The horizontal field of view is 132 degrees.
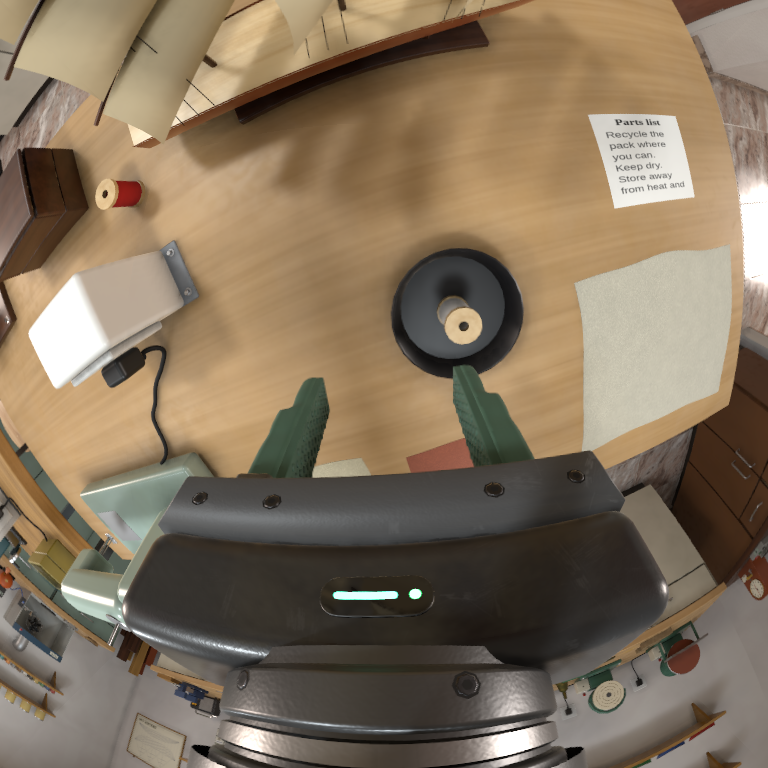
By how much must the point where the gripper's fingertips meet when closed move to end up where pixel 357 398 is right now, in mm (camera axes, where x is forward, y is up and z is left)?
(197, -13, 32)

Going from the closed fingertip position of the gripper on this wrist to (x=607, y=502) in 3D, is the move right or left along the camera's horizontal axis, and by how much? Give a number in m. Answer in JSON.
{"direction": "right", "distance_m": 0.046}

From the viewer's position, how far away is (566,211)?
0.264 meters

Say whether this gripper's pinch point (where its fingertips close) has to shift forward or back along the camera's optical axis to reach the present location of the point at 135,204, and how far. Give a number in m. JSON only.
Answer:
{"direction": "forward", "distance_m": 0.087}

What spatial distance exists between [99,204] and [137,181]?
0.173 ft

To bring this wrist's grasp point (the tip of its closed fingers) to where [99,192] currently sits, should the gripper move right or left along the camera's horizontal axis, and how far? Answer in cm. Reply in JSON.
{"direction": "left", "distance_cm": 28.4}

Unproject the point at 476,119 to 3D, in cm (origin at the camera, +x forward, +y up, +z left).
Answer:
(22.9, 24.2, -8.5)

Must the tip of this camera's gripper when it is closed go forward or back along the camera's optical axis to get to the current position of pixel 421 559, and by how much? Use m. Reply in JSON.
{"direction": "back", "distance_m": 0.110}

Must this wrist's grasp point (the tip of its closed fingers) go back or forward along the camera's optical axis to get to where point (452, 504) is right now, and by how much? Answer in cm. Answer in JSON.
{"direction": "back", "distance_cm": 9.8}

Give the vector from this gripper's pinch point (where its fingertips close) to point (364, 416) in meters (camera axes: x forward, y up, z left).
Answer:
(0.208, -0.034, 0.025)

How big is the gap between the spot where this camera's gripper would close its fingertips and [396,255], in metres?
0.177

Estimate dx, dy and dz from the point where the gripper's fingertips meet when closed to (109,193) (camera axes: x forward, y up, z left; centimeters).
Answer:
(4.2, 18.7, 26.9)

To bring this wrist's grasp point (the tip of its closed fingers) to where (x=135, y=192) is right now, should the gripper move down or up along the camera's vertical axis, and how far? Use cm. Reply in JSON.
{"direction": "up", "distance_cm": 20.2}

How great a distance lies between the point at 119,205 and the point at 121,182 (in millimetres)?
24

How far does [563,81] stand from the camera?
0.648 feet

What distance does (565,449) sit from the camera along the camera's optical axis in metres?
0.395

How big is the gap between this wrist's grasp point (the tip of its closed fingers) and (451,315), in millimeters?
127

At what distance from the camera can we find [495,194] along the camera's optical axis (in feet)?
0.860

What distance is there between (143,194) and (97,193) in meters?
0.055

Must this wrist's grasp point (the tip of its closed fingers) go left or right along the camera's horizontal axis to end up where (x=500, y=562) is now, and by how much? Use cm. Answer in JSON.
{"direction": "right", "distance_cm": 1.8}
